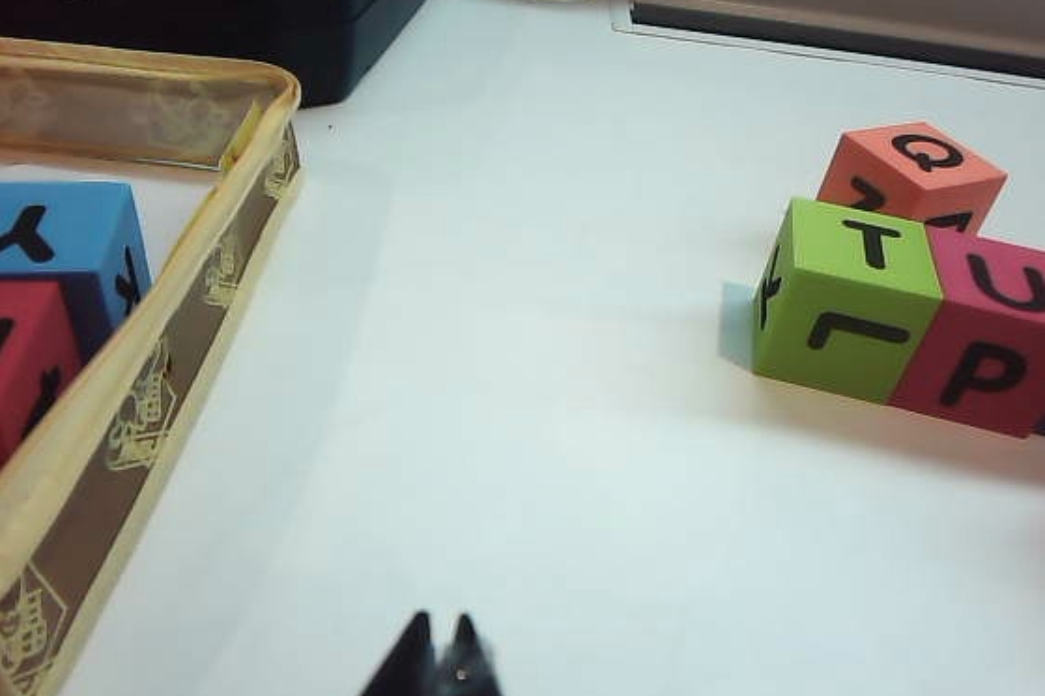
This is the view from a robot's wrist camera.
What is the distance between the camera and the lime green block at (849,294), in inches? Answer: 11.5 inches
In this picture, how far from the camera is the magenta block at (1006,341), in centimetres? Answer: 28.9 centimetres
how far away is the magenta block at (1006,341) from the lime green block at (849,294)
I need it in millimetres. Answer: 54 millimetres
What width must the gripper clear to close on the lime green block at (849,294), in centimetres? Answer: 6.3 centimetres
